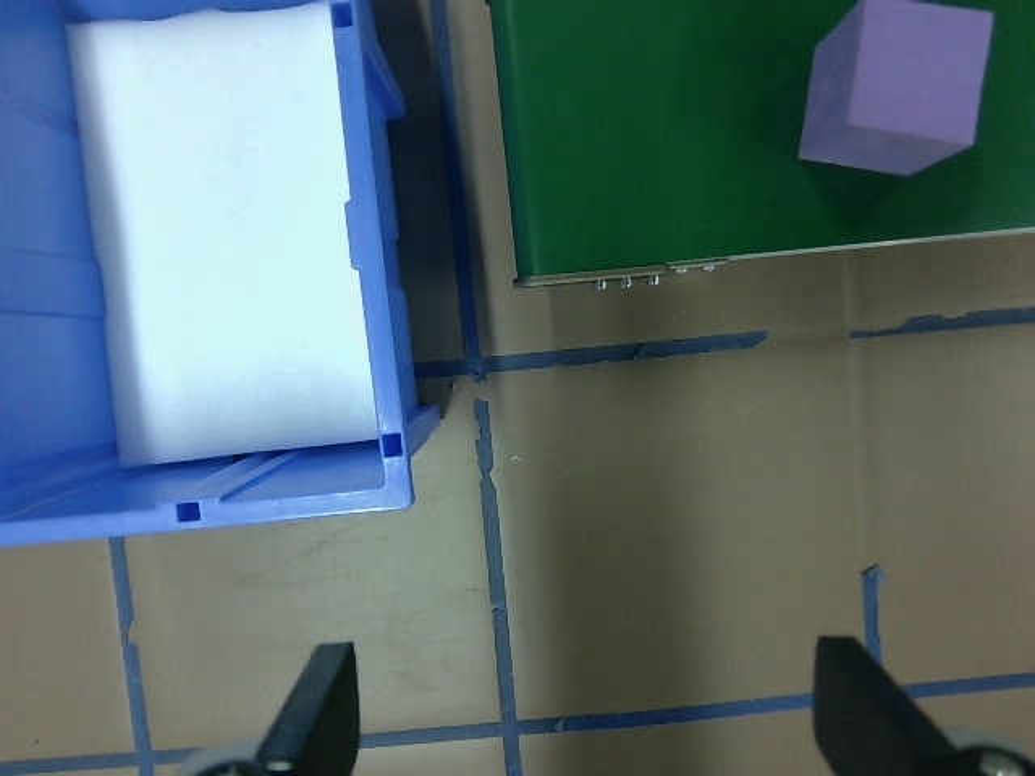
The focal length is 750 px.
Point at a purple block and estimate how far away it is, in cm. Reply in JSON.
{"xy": [899, 68], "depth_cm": 33.8}
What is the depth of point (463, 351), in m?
0.468
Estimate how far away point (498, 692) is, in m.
0.484
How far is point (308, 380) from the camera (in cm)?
43.6
